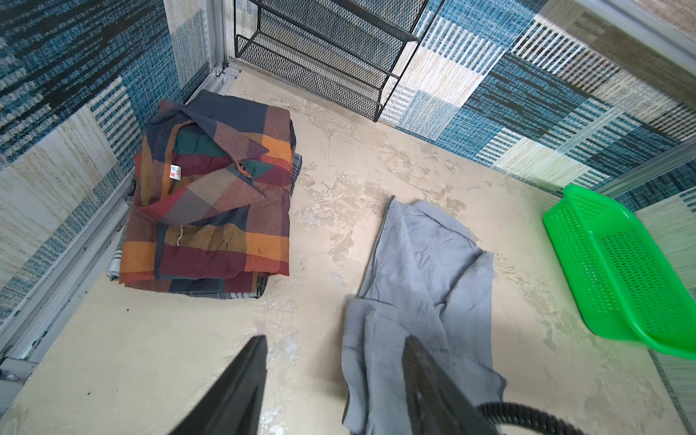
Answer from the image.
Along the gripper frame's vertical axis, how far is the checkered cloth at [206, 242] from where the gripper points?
down 8.4 centimeters

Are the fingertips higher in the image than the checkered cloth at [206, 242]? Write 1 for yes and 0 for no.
0

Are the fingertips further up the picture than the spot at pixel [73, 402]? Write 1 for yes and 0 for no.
1

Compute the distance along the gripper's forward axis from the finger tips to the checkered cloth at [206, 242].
19.9 centimeters

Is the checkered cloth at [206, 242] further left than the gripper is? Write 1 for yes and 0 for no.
1

